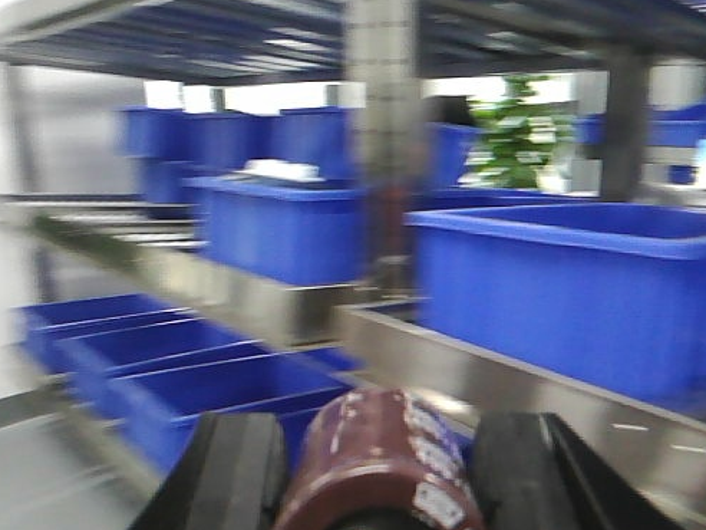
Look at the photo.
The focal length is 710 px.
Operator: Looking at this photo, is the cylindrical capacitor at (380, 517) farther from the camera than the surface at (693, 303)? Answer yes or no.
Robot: No.
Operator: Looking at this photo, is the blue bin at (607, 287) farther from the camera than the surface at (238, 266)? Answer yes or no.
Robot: No.
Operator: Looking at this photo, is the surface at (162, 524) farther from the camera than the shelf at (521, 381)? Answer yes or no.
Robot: No.
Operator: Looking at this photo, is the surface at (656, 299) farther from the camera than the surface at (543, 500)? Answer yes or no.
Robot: Yes.
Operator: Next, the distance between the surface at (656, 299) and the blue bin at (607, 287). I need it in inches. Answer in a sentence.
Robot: They're about 1.8 inches apart.
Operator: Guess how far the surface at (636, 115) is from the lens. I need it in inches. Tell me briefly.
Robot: Maybe 53.1 inches.
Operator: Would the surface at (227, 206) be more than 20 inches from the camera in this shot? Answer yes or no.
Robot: Yes.
